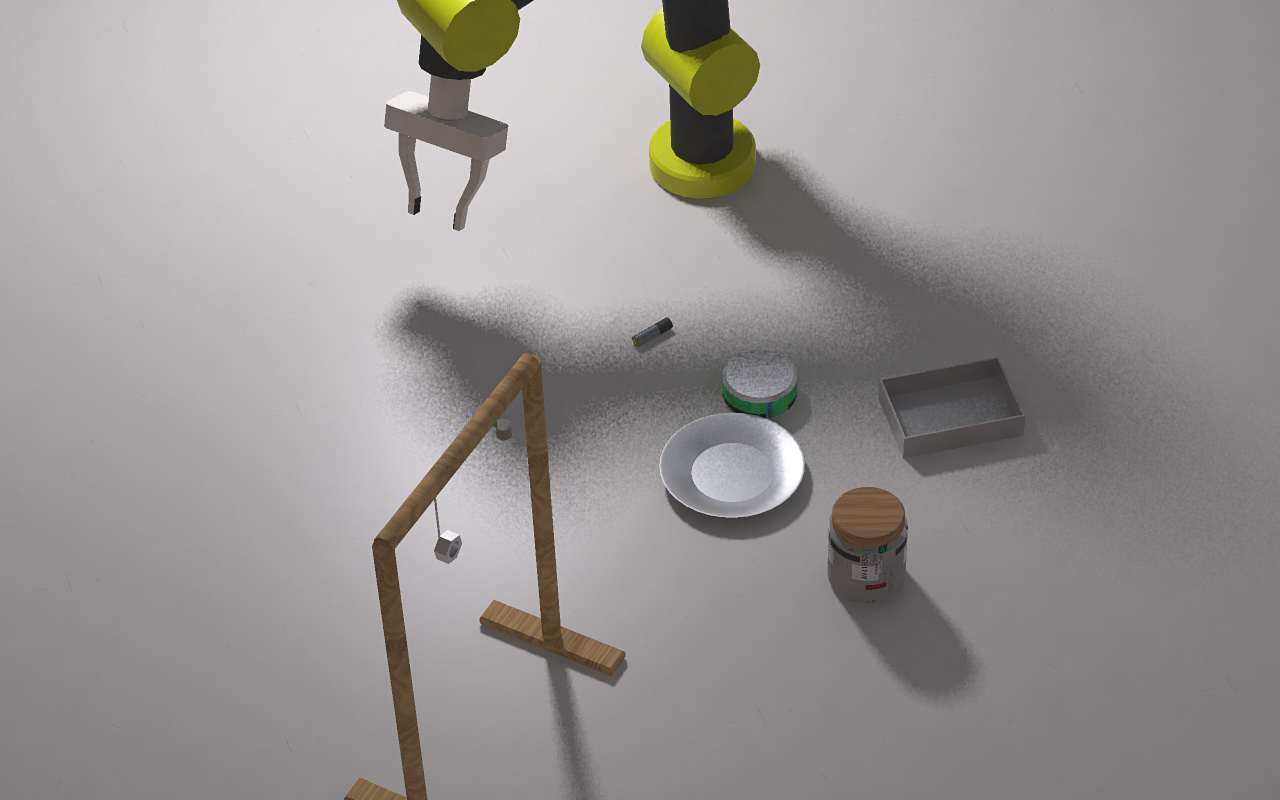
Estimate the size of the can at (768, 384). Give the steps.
Physical span ~ 8.3 cm
Edges: (722, 384), (796, 384)
Span in the image = 796 - 722 = 74 px
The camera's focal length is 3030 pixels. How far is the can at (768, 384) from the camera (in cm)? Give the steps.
Depth = focal length * physical span / span in the image = 3030 * 8.3 / 74 = 339.9 cm
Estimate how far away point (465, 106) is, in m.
3.468
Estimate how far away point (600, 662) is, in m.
3.166
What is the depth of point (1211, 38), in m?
3.886
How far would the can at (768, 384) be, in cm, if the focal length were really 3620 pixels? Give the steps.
Depth = focal length * physical span / span in the image = 3620 * 8.3 / 74 = 406.0 cm
